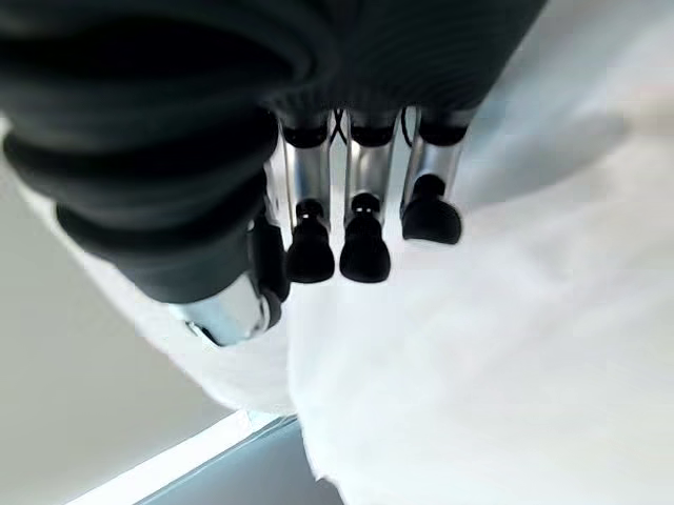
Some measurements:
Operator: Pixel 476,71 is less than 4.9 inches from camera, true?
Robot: yes
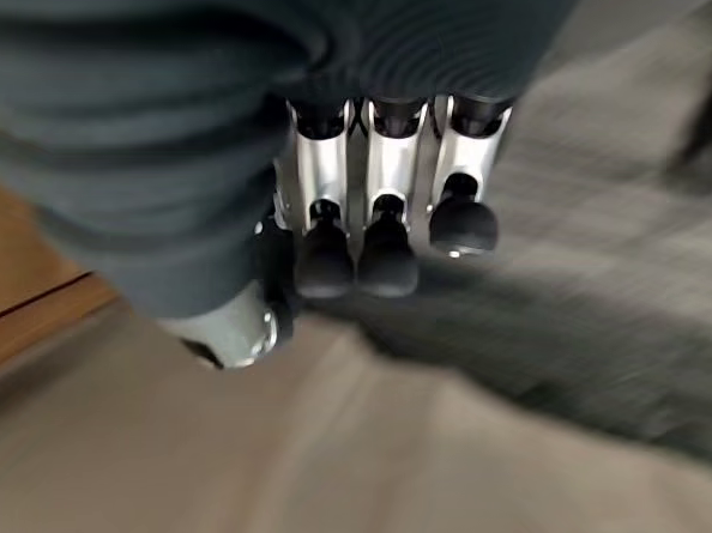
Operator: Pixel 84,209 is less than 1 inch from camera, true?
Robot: no
